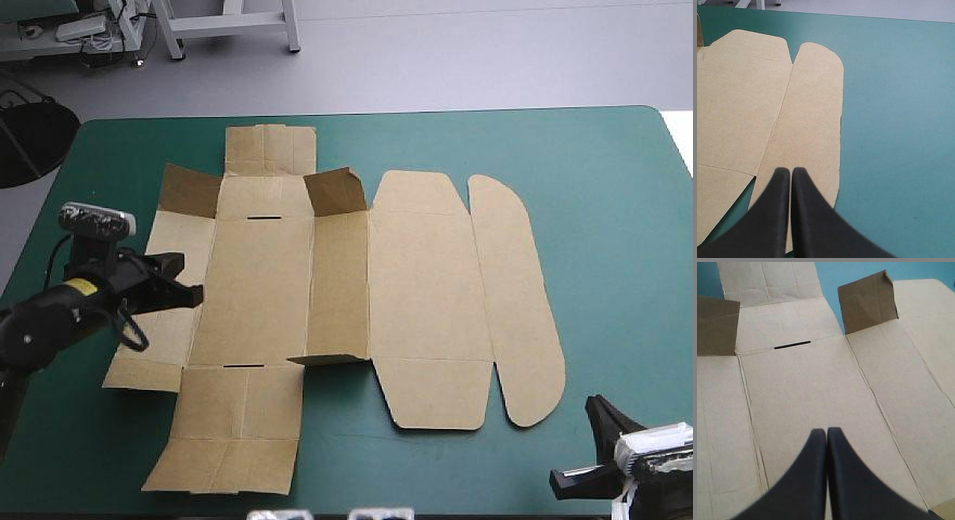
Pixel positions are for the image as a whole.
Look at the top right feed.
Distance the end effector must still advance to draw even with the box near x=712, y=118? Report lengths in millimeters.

266 mm.

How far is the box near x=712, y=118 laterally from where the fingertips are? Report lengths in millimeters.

Left: 113 mm.

